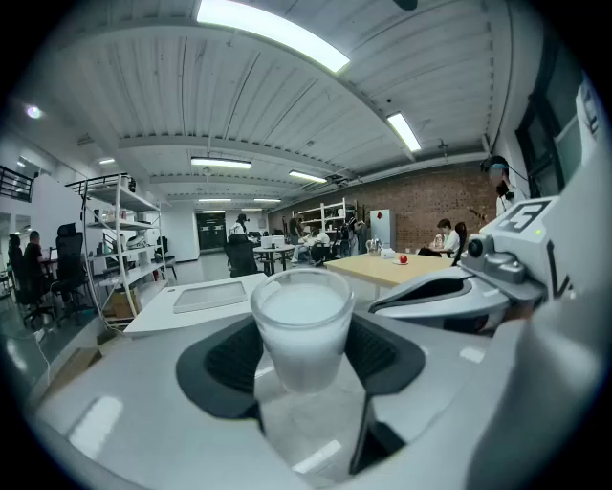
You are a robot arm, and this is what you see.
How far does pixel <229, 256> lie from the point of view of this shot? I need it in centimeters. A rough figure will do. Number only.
163
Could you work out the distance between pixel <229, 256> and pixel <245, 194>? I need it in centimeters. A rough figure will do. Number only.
345
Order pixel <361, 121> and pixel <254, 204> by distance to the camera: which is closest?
pixel <361, 121>
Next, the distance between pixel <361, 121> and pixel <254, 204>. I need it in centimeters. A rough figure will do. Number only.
403
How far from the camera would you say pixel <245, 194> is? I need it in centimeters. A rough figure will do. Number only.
440
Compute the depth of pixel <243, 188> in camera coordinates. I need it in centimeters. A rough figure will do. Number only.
386
